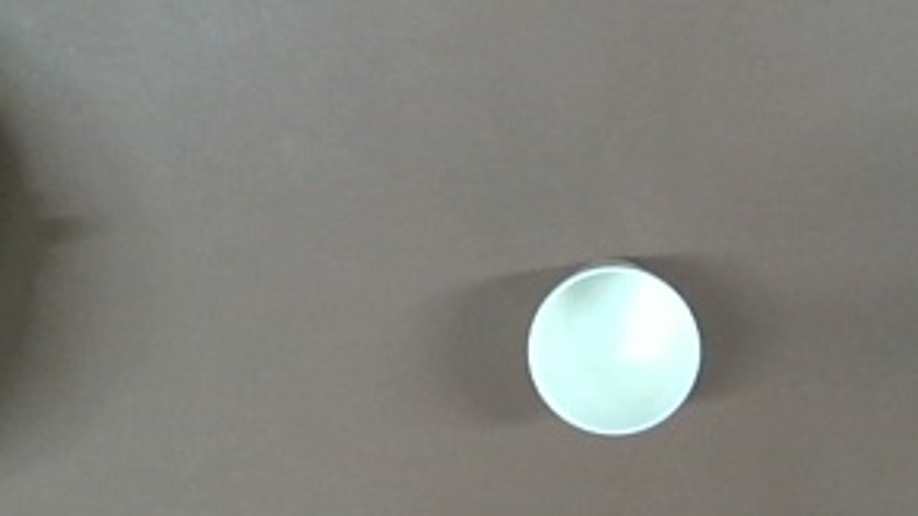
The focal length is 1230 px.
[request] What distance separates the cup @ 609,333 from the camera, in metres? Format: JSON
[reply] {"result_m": 0.571}
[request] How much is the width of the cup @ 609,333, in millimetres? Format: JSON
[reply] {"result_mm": 76}
